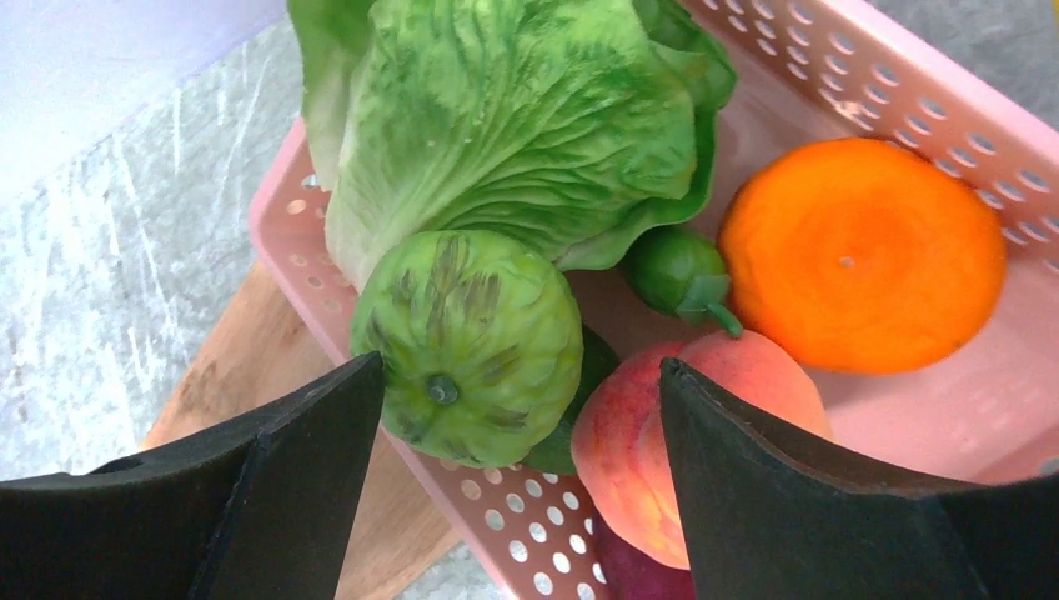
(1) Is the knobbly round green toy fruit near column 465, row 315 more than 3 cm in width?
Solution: Yes
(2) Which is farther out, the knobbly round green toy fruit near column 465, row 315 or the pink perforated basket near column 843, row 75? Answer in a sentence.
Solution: Comparing the knobbly round green toy fruit near column 465, row 315 with the pink perforated basket near column 843, row 75, the object at greater depth is the pink perforated basket.
